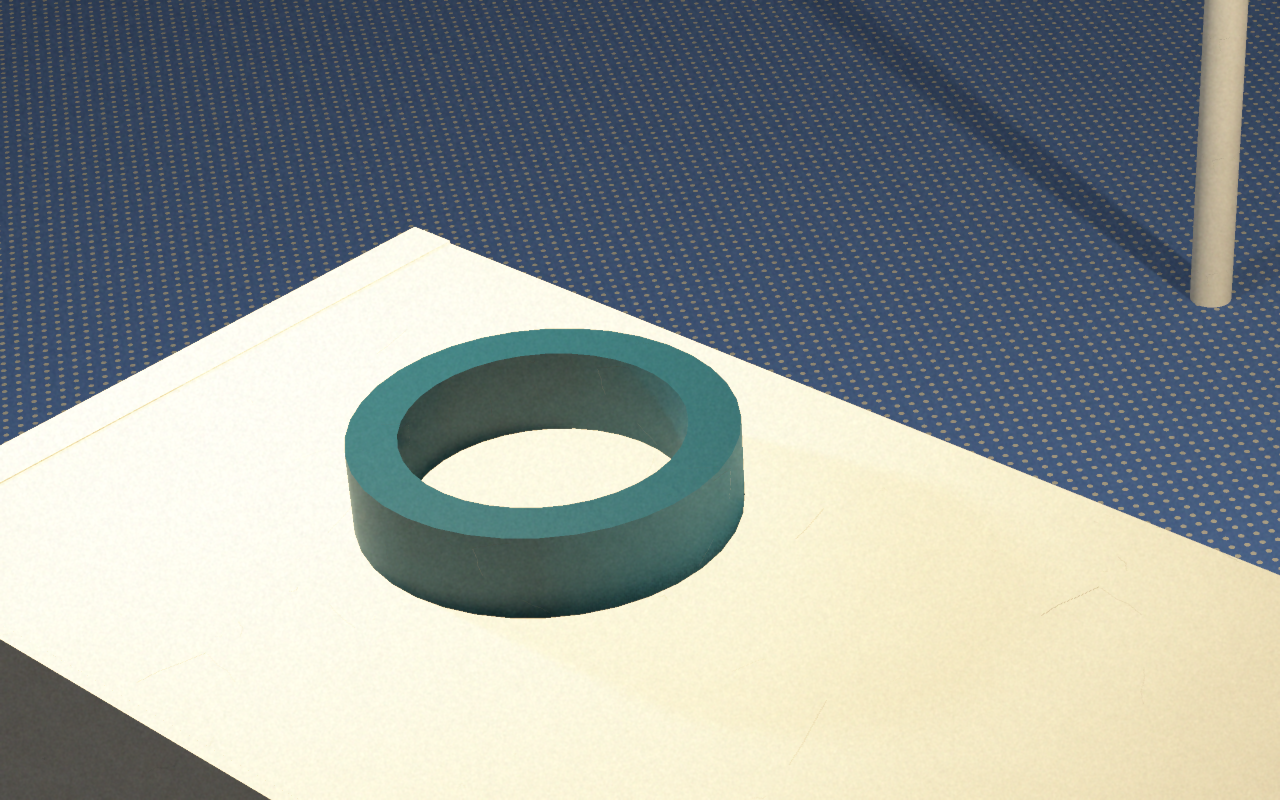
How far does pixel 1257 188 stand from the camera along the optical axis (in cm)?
213.3

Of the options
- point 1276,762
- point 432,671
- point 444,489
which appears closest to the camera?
point 1276,762

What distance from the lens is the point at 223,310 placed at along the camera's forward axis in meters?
2.061

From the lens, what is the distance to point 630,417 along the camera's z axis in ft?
2.599

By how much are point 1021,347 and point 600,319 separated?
113.5 cm

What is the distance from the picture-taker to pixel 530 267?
6.858 ft

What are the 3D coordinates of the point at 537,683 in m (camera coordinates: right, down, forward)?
(-0.025, 0.068, 0.702)

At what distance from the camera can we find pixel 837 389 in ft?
6.308

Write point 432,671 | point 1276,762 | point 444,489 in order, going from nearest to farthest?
point 1276,762 → point 432,671 → point 444,489

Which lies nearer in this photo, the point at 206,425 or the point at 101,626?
the point at 101,626

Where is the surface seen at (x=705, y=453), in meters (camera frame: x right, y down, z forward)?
(0.017, 0.014, 0.742)

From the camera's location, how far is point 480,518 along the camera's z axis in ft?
2.369

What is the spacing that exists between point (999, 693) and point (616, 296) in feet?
4.492

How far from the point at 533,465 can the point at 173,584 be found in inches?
4.07

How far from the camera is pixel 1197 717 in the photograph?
26.66 inches

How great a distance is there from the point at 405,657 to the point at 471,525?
0.036 m

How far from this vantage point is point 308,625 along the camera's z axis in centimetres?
72.8

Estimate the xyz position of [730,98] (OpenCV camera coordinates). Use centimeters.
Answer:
(7.2, -23.9, 231.3)

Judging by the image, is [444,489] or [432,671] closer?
[432,671]

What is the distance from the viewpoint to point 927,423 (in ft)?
6.169

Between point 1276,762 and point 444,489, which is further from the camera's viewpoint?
point 444,489

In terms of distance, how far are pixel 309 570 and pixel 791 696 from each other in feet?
0.447

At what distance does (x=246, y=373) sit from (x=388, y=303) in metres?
0.053
